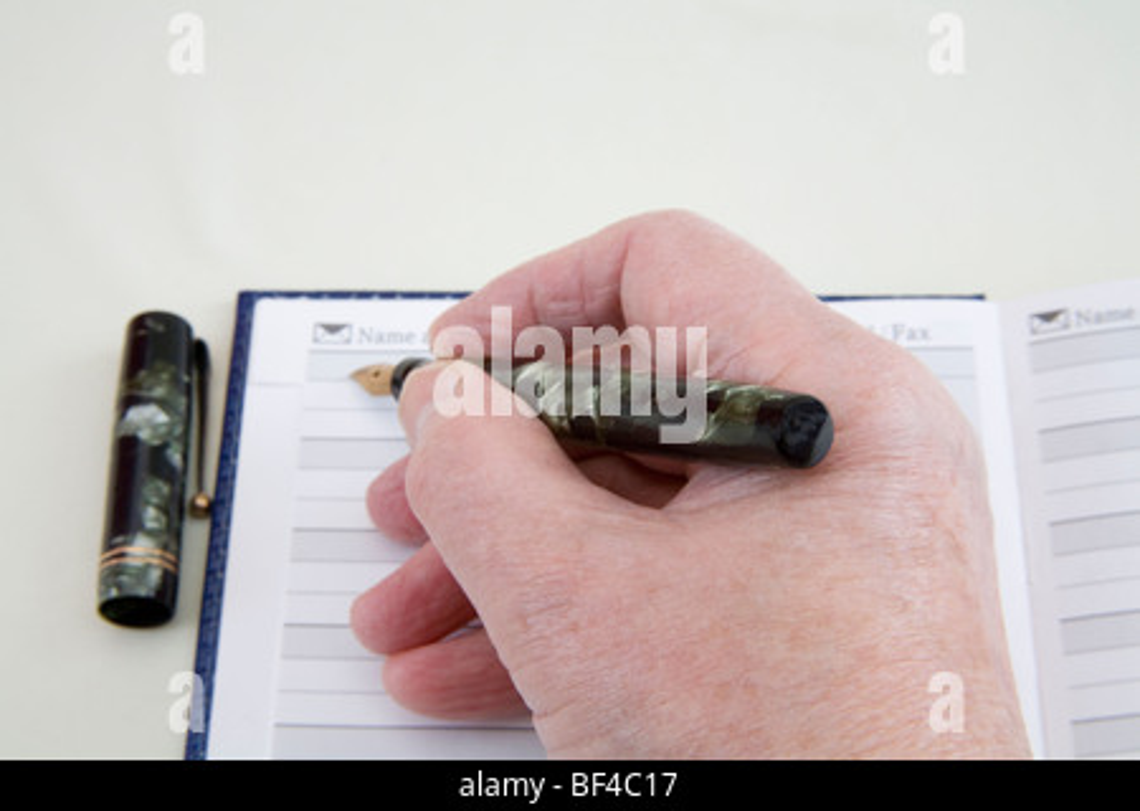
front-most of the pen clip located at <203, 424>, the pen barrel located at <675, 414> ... The pen barrel
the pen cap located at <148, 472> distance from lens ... 0.299m
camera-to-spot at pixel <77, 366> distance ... 0.324m
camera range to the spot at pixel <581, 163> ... 0.355m
